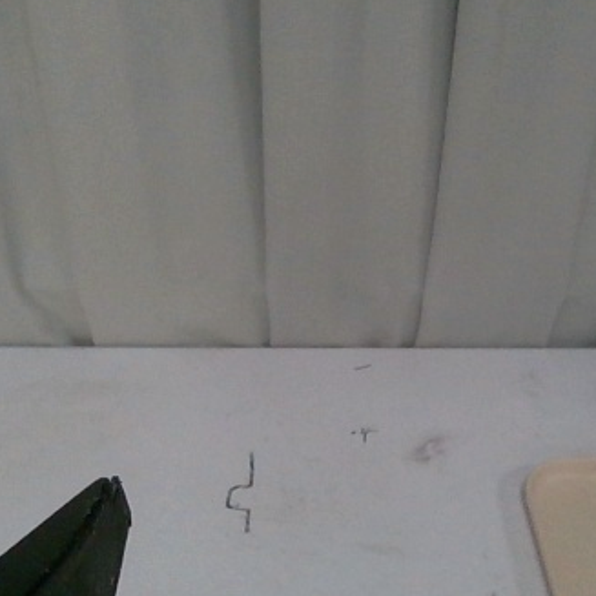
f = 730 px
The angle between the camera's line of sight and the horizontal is 28°.
